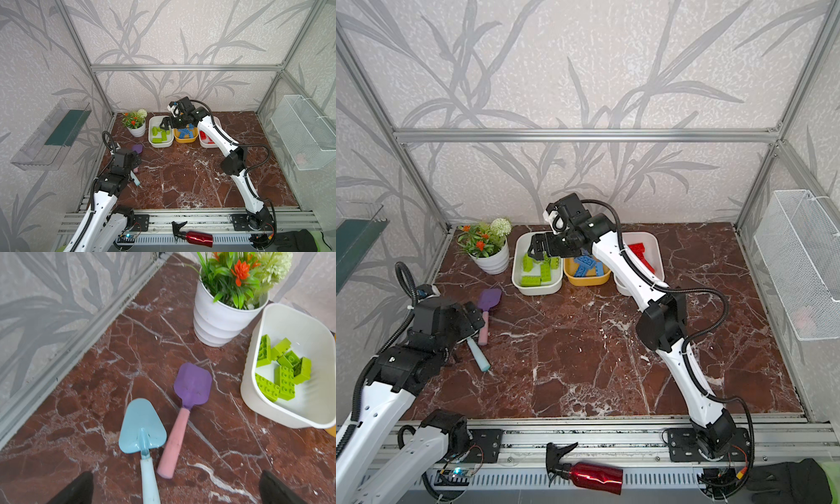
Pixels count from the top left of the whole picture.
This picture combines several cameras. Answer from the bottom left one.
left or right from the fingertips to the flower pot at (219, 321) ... right
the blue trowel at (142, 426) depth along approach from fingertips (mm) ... 146
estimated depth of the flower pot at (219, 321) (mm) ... 295
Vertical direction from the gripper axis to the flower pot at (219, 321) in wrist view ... up
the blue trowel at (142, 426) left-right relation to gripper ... left
